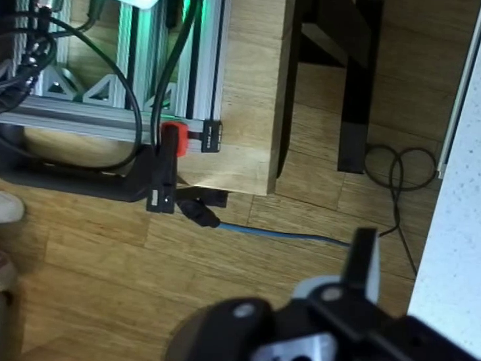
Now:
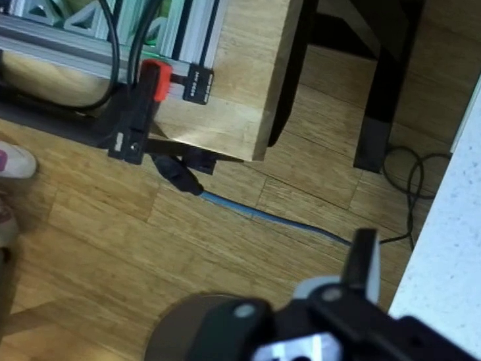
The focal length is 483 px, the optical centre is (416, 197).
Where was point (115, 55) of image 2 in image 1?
[138, 121]
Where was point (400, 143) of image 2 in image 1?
[377, 142]
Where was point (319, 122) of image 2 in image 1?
[297, 132]
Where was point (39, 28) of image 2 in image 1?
[61, 104]
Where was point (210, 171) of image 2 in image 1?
[223, 205]
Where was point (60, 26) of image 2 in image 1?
[79, 100]
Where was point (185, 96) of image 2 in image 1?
[203, 149]
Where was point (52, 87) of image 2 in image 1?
[76, 153]
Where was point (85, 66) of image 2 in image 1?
[108, 133]
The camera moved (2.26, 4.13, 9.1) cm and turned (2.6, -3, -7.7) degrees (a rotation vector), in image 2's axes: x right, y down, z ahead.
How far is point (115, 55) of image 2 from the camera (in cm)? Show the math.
Same point in image 1: (138, 121)
Lens distortion: small
With the camera's turn undone = (138, 121) rotated by (-2.6, 3, 7.7) degrees = (183, 111)
Shift in x = 183 - 115 = 68 px
Pixels from centre = 183 - 416 = -233 px
Depth = (focal length * move right - pixels from centre * move ahead) / shift = (483 * 2.26 - (-233) * 9.1) / 68 = (1091.58 - (-2120.3)) / 68 = 3211.88 / 68 = 47.2 cm
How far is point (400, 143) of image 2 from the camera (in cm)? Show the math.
Same point in image 1: (377, 142)
Lens distortion: small
With the camera's turn undone = (377, 142) rotated by (-2.6, 3, 7.7) degrees = (409, 161)
Shift in y = 161 - 143 = 18 px
Pixels from centre = 161 - 197 = -36 px
Depth = (focal length * move down - pixels from centre * move ahead) / shift = (483 * 4.13 - (-36) * 9.1) / 18 = (1994.79 - (-327.6)) / 18 = 2322.39 / 18 = 129.0 cm
